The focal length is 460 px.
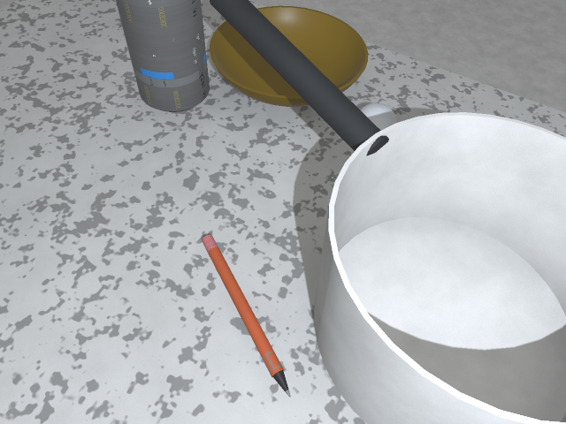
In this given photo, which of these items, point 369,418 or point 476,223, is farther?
point 476,223

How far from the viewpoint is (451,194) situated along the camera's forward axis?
36.9 centimetres

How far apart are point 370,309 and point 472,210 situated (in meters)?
0.123

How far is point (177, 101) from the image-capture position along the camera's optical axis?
17.73 inches

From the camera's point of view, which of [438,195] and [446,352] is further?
[438,195]

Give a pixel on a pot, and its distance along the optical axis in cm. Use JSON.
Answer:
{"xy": [480, 267], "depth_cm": 36.6}

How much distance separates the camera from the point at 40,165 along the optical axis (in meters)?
0.417

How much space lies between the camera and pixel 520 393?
1.005ft

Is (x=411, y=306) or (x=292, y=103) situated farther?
(x=292, y=103)

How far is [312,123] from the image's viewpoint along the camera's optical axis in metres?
0.467

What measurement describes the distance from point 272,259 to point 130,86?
10.21 inches

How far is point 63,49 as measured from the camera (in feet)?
1.714

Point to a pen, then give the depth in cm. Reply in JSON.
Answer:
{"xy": [246, 313], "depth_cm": 32.8}

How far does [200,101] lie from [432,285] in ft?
0.933

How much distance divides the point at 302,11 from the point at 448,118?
28.8cm

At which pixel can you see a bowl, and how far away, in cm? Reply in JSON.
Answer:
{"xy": [309, 36], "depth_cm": 53.2}

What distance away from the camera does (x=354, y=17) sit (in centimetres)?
219.4

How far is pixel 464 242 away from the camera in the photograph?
0.380 metres

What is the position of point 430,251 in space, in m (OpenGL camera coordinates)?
(0.120, -0.032, -0.373)

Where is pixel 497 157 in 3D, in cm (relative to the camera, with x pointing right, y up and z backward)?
(15.6, 3.9, -33.1)
